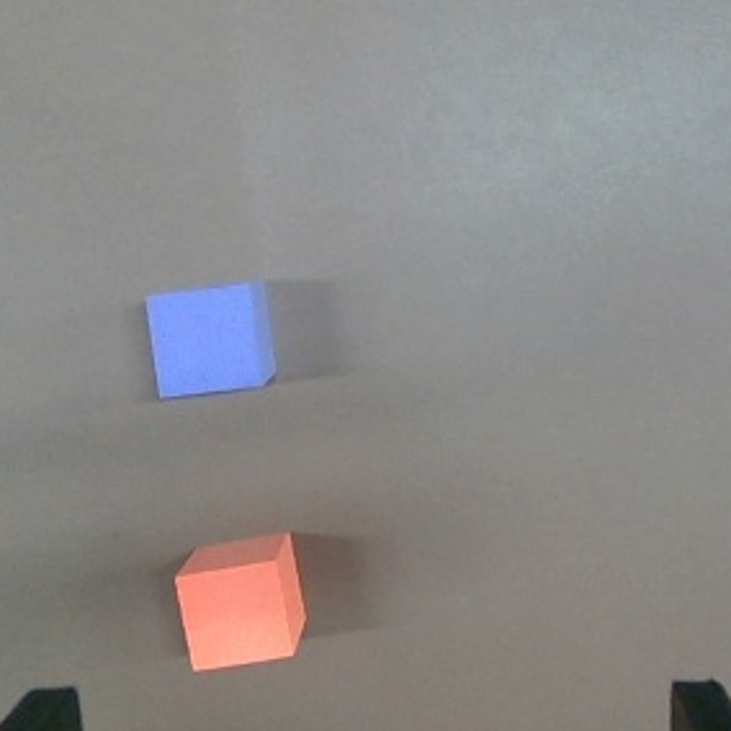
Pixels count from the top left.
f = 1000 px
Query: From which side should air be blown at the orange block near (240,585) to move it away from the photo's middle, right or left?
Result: right
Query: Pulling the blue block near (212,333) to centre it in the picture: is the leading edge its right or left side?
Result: right
